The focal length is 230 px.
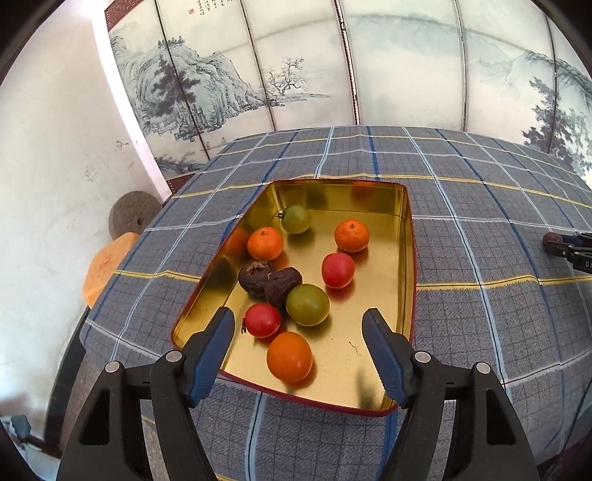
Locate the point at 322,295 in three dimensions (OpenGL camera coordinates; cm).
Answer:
(2.1, -3.7, -18.6)

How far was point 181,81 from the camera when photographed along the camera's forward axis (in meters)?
0.930

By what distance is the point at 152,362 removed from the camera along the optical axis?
0.613ft

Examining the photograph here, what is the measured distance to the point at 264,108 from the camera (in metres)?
1.039

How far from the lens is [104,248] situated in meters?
0.728

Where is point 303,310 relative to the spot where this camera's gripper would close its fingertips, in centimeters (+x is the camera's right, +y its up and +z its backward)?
(0.6, -1.4, -4.7)

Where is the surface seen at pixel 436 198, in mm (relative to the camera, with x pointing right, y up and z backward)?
(206, 77, -285)

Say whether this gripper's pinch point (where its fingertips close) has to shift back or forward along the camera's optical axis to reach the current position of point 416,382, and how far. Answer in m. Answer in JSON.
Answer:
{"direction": "back", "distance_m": 0.070}

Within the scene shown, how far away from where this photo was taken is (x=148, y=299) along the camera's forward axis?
25.2cm

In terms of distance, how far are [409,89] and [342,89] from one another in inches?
11.17

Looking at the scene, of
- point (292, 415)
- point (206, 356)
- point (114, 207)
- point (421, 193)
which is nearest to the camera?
point (206, 356)

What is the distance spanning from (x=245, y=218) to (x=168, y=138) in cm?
147.9

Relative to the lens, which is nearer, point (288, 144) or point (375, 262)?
point (375, 262)

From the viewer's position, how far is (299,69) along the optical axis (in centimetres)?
78.5

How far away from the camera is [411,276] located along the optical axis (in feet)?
0.548

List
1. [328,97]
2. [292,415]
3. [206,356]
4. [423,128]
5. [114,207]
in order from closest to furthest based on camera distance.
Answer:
[206,356] → [292,415] → [423,128] → [328,97] → [114,207]

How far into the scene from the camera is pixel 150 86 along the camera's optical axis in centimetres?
93.7

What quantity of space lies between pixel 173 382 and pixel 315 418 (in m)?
0.129

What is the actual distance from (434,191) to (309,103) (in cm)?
85.5

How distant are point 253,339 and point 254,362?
0.94 inches

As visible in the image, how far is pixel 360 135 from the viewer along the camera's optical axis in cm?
50.7

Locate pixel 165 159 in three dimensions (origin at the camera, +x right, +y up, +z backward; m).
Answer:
(-0.967, 0.668, -1.376)

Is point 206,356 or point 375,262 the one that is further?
point 375,262

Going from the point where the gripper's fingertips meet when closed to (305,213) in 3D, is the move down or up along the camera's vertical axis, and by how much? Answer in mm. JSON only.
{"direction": "up", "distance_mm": 79}

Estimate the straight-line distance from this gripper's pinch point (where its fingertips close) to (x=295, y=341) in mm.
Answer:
42

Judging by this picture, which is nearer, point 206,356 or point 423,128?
point 206,356

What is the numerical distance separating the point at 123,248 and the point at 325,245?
0.809m
